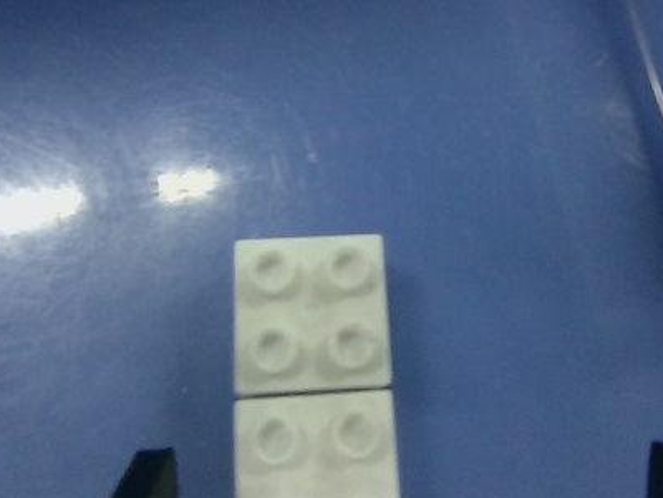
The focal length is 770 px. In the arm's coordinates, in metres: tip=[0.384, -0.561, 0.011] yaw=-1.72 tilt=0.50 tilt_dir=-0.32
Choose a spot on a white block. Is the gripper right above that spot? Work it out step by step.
White block: pixel (317, 475)
Spot straight below the gripper: (399, 466)
Error right in the image: about -0.019 m
Error up in the image: about -0.002 m
Image right, in the arm's axes = (cos(yaw), sin(yaw)) = (cos(-1.72), sin(-1.72)) = (-0.149, -0.989)
Image up, in the arm's axes = (-sin(yaw), cos(yaw)) = (0.989, -0.149)
Move = error right * image right + error up * image up = -0.019 * (-0.149, -0.989) + (-0.002) * (0.989, -0.149) = (0.001, 0.019) m
Target = tip + move = (0.384, -0.561) + (0.001, 0.019) = (0.385, -0.542) m
Distance to move = sqrt(0.001^2 + 0.019^2) = 0.019 m
Lined up (within 0.02 m)? 0.019 < 0.02, so yes
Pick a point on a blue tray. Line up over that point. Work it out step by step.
Blue tray: pixel (140, 29)
Spot straight below the gripper: (399, 466)
Error right in the image: about -0.065 m
Error up in the image: about 0.110 m
Image right, in the arm's axes = (cos(yaw), sin(yaw)) = (cos(-1.72), sin(-1.72)) = (-0.149, -0.989)
Image up, in the arm's axes = (-sin(yaw), cos(yaw)) = (0.989, -0.149)
Move = error right * image right + error up * image up = -0.065 * (-0.149, -0.989) + 0.110 * (0.989, -0.149) = (0.118, 0.048) m
Target = tip + move = (0.384, -0.561) + (0.118, 0.048) = (0.502, -0.513) m
Distance to move = sqrt(0.118^2 + 0.048^2) = 0.127 m
Lined up before moving (within 0.02 m)? 0.127 >= 0.02, so no
